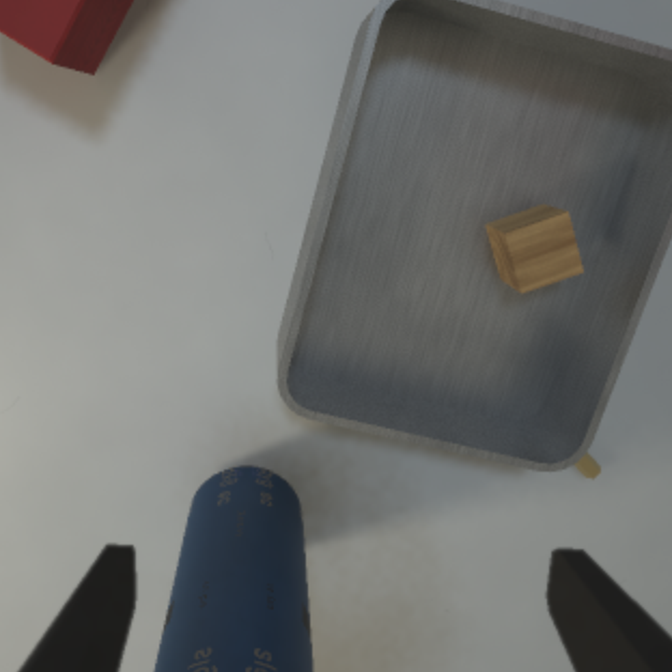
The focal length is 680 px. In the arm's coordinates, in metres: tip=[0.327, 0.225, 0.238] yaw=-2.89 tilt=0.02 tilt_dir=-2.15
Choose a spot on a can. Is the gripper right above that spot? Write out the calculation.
Can: pixel (238, 599)
Spot straight below the gripper: (300, 290)
Error right in the image ≈ -0.022 m
Error up in the image ≈ -0.083 m
Image right, in the arm's axes = (cos(yaw), sin(yaw)) = (cos(-2.89), sin(-2.89)) = (-0.969, -0.249)
Image up, in the arm's axes = (-sin(yaw), cos(yaw)) = (0.249, -0.969)
Move = error right * image right + error up * image up = -0.022 * (-0.969, -0.249) + (-0.083) * (0.249, -0.969) = (0.001, 0.086) m
Target = tip + move = (0.327, 0.225) + (0.001, 0.086) = (0.328, 0.311) m
Distance to move = sqrt(0.001^2 + 0.086^2) = 0.086 m
Lined up (within 0.02 m)? 0.086 >= 0.02, so no
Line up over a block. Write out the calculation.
Block: pixel (535, 248)
Spot straight below the gripper: (300, 290)
Error right in the image ≈ 0.092 m
Error up in the image ≈ 0.023 m
Image right, in the arm's axes = (cos(yaw), sin(yaw)) = (cos(-2.89), sin(-2.89)) = (-0.969, -0.249)
Image up, in the arm's axes = (-sin(yaw), cos(yaw)) = (0.249, -0.969)
Move = error right * image right + error up * image up = 0.092 * (-0.969, -0.249) + 0.023 * (0.249, -0.969) = (-0.083, -0.045) m
Target = tip + move = (0.327, 0.225) + (-0.083, -0.045) = (0.244, 0.180) m
Distance to move = sqrt((-0.083)^2 + (-0.045)^2) = 0.094 m
Already lined up (within 0.02 m)? 0.094 >= 0.02, so no
